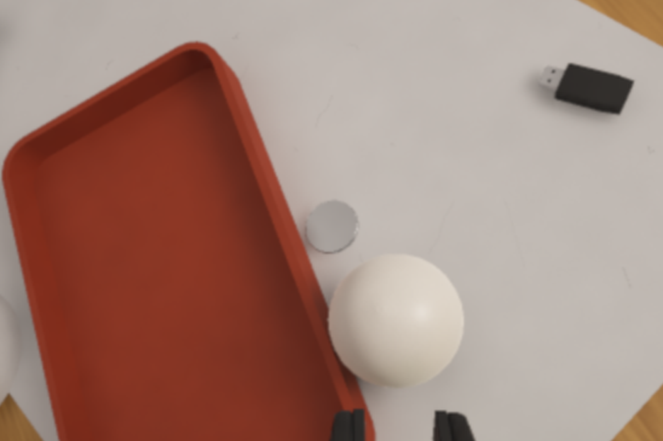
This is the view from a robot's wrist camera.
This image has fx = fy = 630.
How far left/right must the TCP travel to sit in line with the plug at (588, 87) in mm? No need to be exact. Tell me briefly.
I'd say 71 millimeters to the right.
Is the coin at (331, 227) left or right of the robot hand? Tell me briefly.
Left!
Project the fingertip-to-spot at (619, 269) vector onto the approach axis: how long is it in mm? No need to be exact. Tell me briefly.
About 83 millimeters.
